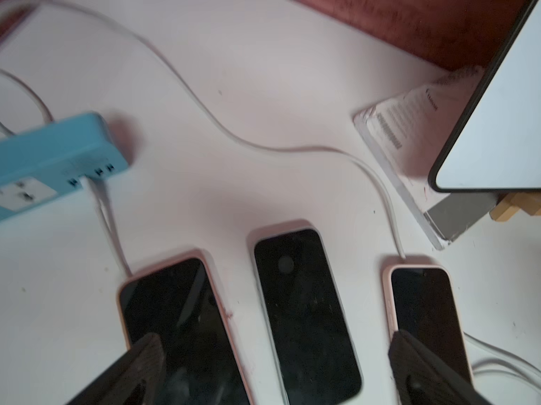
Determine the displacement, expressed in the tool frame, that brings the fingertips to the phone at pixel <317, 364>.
It's 3.6 centimeters right, 12.1 centimeters down and 6.7 centimeters forward.

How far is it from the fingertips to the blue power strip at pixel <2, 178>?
About 22.4 centimeters straight-line.

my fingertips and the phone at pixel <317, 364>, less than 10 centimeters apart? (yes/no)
no

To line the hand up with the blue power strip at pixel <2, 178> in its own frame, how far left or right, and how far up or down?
Go 19.8 centimeters left and 3.0 centimeters up.

